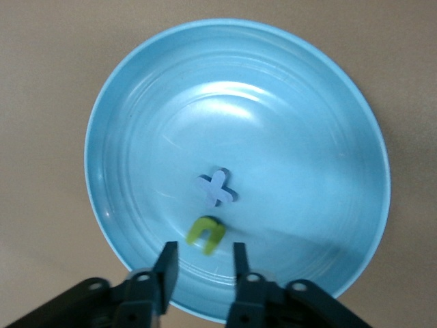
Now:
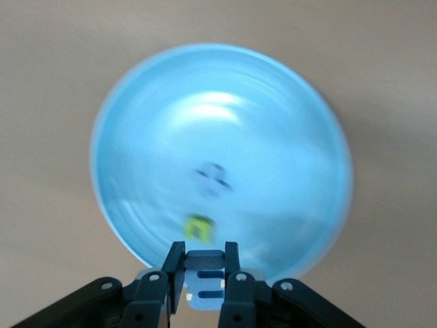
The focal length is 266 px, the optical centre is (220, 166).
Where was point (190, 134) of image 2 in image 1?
[196, 130]
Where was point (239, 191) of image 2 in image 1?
[249, 204]
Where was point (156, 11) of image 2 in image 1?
out of view
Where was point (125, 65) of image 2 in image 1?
[127, 44]
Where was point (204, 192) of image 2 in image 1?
[208, 200]
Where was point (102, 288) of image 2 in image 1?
on the gripper
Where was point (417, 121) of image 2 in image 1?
out of view
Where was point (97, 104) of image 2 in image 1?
[96, 89]
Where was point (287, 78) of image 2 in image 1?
[320, 66]
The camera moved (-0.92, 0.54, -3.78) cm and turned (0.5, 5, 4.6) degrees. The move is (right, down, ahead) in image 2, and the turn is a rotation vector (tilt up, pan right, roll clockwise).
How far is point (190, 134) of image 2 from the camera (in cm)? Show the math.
In image 1: (196, 130)
Lens distortion: small
Without the rotation = (196, 130) rotated by (-0.5, -5, -4.6) degrees = (170, 135)
Parallax in x = 170 − 190 = -20 px
Pixels from centre = 170 − 220 = -50 px
Depth = (focal length × move right − pixels from centre × move ahead) / parallax = (266 × (-0.92) − (-50) × (-3.78)) / (-20) = (-244.72 − 189) / (-20) = -433.72 / (-20) = 21.7 cm
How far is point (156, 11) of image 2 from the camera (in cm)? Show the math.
In image 1: out of view, so can't triangulate
Depth ≈ 20.0 cm
